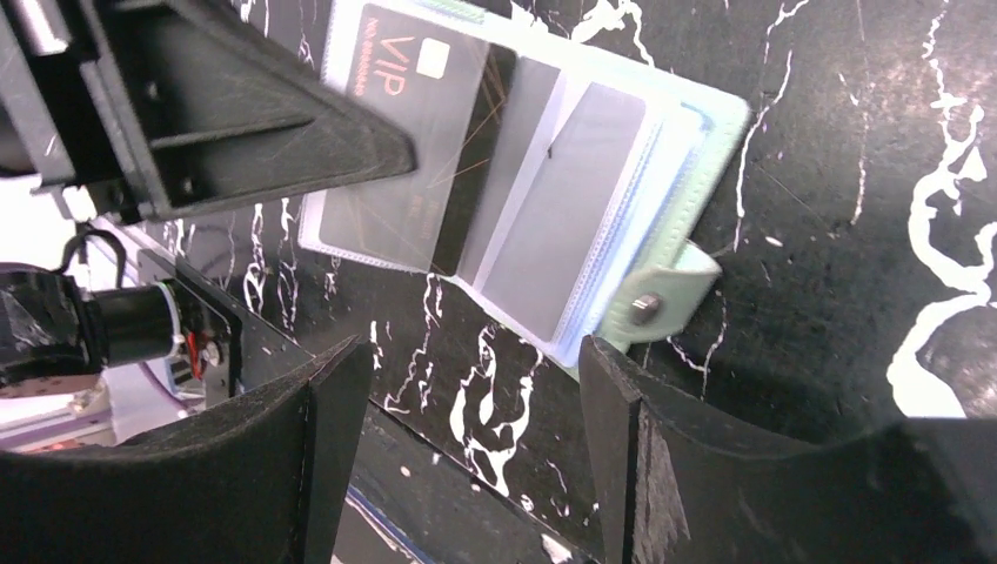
Are my finger tips less than 20 cm off from the black credit card at pixel (430, 75)?
Yes.
